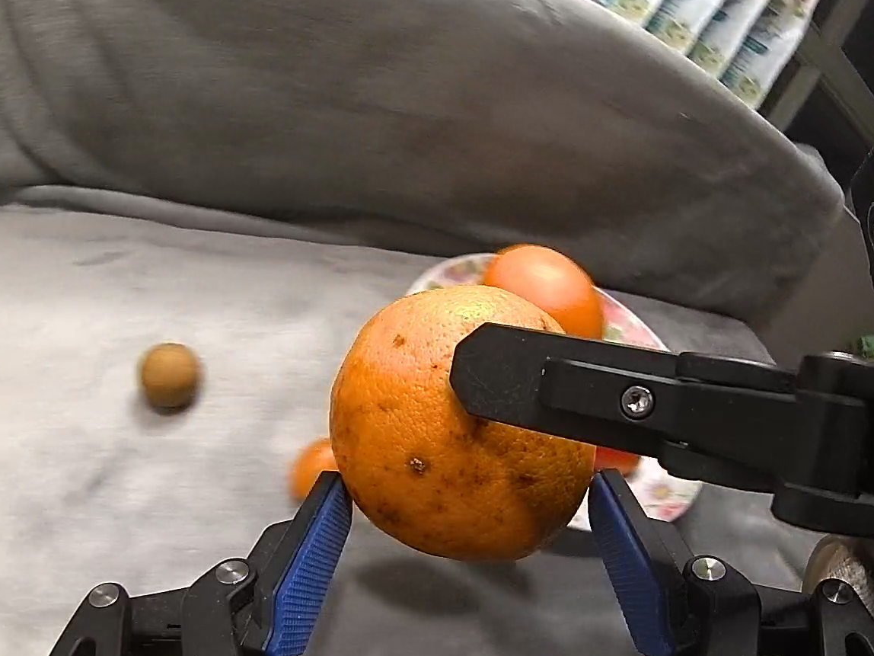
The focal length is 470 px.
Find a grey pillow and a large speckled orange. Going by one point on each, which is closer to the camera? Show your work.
Grey pillow: pixel (250, 63), depth ≈ 18.4 cm
Large speckled orange: pixel (460, 424), depth ≈ 10.1 cm
Comparison: 10.1 < 18.4
Closer to the camera: large speckled orange
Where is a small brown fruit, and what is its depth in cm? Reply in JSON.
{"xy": [170, 375], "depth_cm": 15.7}
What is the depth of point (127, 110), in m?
0.181
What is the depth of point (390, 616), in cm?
15.1
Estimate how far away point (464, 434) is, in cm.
10.0
